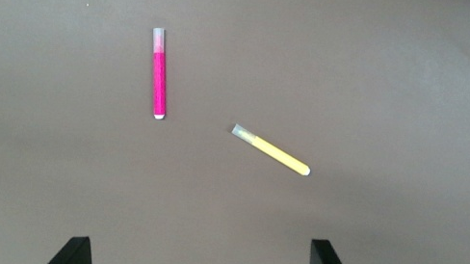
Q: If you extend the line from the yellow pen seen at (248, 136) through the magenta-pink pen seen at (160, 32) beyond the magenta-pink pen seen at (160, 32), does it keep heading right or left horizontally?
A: left
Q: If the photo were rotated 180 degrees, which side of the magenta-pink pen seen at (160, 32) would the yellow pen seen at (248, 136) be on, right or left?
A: left
